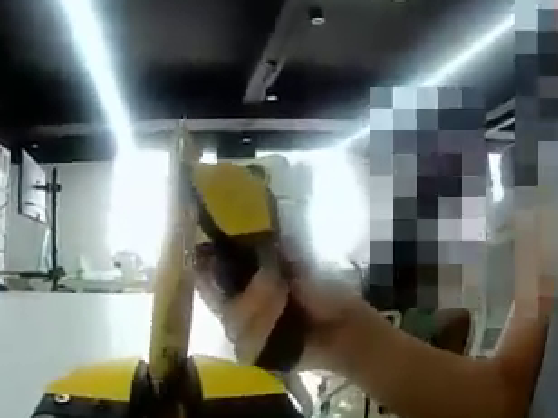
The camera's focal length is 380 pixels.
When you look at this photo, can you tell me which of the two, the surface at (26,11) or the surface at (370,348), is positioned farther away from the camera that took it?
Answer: the surface at (26,11)
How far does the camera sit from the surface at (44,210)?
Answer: 2.03 meters
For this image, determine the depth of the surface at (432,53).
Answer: 3.38 meters
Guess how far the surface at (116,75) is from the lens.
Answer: 3.26 meters
